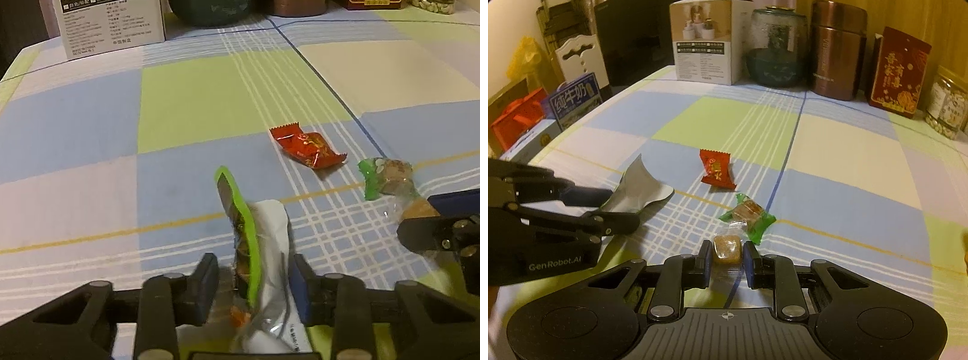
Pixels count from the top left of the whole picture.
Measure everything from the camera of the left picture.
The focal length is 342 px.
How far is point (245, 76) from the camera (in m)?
0.324
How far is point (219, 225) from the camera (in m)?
0.199
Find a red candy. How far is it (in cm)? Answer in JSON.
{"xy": [307, 148], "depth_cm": 22.5}
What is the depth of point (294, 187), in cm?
21.9
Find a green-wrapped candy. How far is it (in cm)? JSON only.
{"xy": [384, 175], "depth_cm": 21.0}
